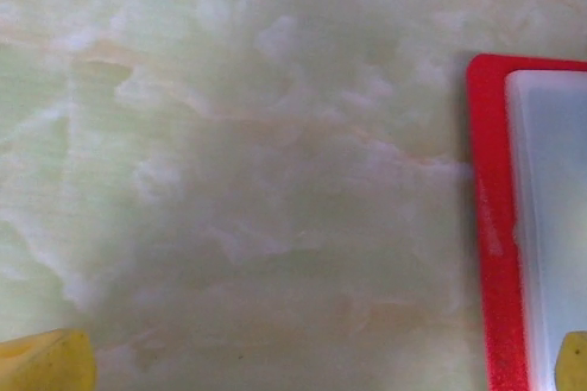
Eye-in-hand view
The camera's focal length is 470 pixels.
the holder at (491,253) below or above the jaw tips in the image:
above
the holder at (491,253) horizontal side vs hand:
right
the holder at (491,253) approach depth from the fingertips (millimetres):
36
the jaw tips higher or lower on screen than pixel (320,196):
lower
